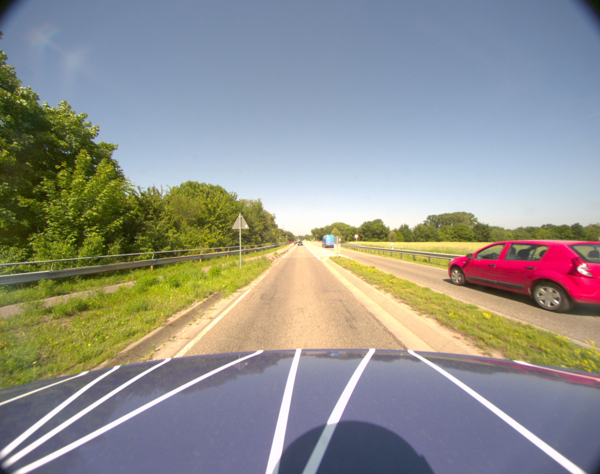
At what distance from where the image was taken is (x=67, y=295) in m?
7.53

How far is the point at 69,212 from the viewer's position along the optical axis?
32.5 ft

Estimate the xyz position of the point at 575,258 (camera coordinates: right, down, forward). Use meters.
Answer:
(5.29, 0.41, 4.19)

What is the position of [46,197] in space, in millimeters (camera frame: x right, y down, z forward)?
(-12916, -1978, 11049)

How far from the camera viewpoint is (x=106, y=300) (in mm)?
6375

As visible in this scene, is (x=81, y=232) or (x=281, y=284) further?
(x=81, y=232)

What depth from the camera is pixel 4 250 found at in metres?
8.26

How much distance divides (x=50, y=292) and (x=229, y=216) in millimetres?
20188

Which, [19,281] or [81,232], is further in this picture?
[81,232]

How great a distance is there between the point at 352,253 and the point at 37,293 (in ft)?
94.2

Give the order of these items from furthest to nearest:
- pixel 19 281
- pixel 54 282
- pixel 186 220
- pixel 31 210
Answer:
1. pixel 186 220
2. pixel 31 210
3. pixel 54 282
4. pixel 19 281

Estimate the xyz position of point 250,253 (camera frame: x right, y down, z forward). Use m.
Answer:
(-5.75, 1.97, 25.33)

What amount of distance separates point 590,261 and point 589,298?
692 mm

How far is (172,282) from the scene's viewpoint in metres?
6.85

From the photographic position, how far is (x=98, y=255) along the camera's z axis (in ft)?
31.5

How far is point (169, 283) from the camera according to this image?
6.91 meters

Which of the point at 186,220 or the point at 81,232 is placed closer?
the point at 81,232

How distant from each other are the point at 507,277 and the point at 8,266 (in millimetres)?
15442

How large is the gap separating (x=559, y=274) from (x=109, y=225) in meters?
18.4

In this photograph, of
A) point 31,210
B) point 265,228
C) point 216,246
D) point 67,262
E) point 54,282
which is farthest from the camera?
point 265,228

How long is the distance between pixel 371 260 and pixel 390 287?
12536 millimetres

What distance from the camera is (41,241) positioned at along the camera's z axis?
8.73 metres

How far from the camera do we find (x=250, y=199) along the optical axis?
45.6 meters
